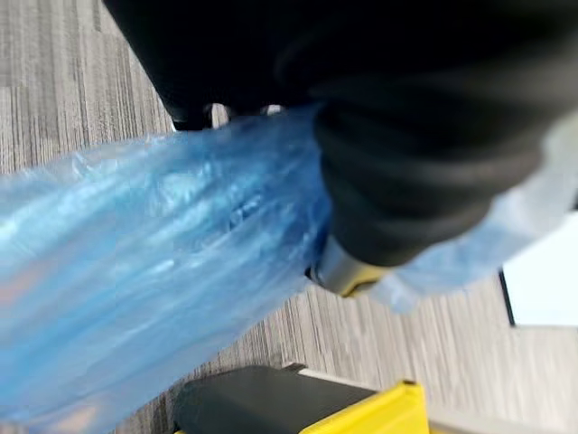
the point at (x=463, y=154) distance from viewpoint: 2.0 in
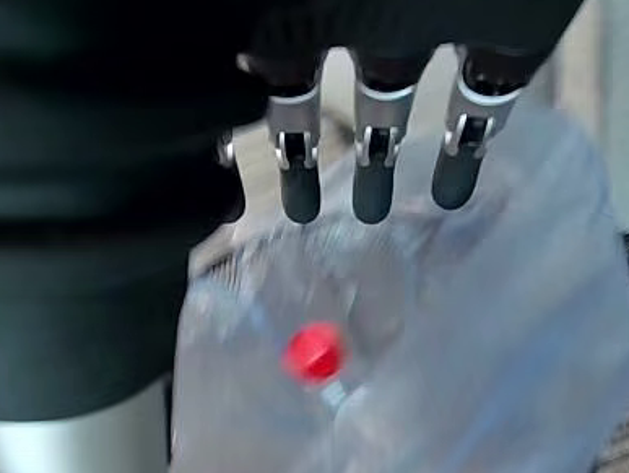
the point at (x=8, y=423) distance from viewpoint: 4.4 in
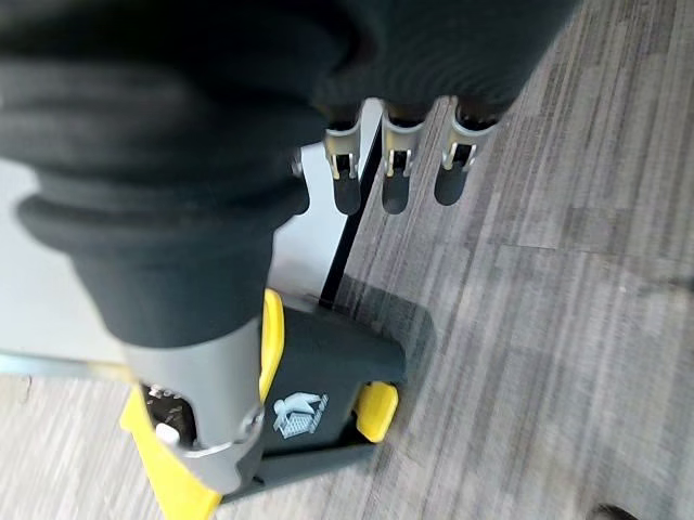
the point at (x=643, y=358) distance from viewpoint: 18.7 in
